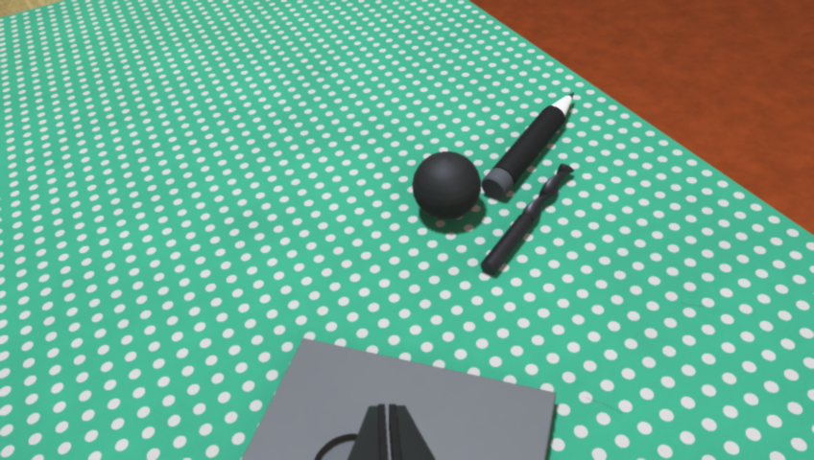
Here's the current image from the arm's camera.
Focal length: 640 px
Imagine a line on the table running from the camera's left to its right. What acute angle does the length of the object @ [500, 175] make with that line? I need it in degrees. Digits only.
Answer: 56
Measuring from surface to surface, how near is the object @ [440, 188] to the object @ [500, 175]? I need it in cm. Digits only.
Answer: 0.6
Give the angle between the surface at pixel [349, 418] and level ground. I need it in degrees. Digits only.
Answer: 0
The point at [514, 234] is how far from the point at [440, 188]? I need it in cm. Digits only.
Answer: 4.8
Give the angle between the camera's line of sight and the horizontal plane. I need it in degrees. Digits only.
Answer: 44
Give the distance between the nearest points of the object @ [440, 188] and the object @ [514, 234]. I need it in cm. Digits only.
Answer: 2.4
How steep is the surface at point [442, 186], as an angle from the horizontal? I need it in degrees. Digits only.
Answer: 50
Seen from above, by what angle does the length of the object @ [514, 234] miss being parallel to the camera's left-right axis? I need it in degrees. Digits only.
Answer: 55
